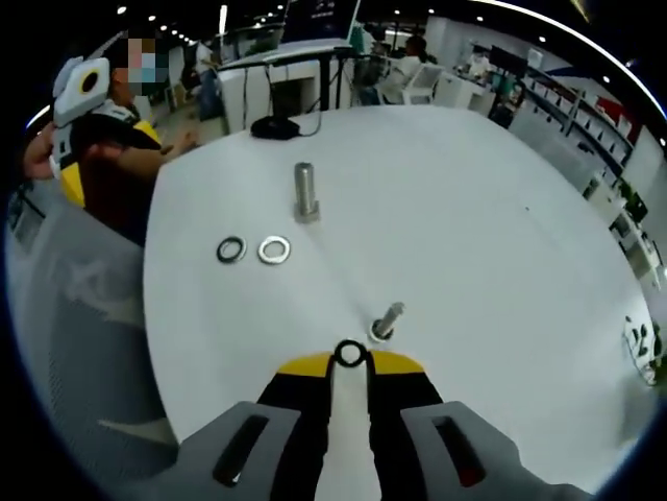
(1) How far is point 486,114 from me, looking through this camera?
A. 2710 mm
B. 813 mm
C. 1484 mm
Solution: A.
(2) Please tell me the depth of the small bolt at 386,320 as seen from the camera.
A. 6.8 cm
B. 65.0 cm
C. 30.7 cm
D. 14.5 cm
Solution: D.
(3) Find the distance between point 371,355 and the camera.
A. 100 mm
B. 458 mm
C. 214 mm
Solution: A.
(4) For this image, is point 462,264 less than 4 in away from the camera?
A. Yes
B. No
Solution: B.
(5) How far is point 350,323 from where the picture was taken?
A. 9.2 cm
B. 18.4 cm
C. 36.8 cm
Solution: B.
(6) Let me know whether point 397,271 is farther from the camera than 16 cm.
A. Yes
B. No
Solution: A.
